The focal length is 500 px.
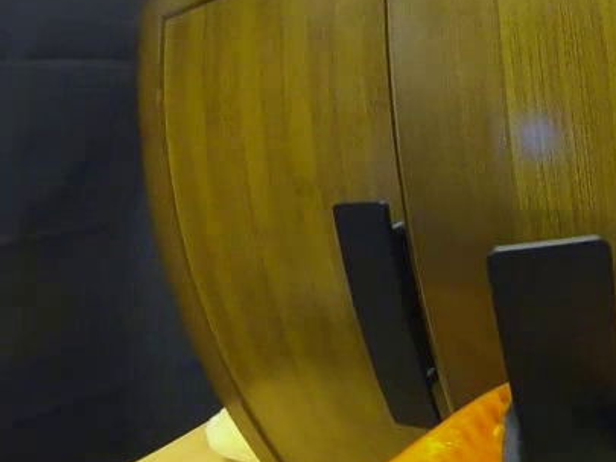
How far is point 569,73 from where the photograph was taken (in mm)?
120

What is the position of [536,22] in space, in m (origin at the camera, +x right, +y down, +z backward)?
(0.063, -0.071, -0.120)

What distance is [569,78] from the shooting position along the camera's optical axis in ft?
0.39

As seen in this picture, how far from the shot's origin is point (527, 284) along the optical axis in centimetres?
10.9

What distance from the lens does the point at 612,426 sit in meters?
0.10

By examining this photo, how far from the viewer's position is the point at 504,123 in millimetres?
134

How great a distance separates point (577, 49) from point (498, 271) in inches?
3.08

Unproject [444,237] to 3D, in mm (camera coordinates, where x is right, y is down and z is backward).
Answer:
(43, 2, -151)

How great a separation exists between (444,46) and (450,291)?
0.09 metres

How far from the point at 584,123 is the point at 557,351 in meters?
0.08

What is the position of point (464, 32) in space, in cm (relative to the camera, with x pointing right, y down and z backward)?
(4.4, -6.8, -13.1)

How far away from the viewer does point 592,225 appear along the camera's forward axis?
12.7 cm

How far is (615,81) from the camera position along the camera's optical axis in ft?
0.37

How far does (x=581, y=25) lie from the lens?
0.11 meters

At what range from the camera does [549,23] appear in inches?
4.64

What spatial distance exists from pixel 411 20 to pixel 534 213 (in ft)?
0.26
